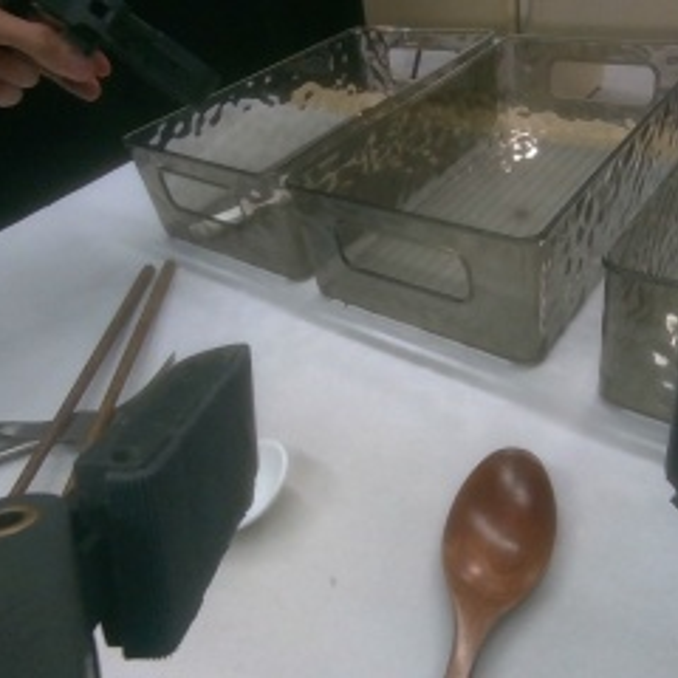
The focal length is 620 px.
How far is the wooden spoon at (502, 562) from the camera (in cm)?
22.6
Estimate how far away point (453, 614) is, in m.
0.223
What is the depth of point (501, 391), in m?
0.300
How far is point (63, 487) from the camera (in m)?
0.294
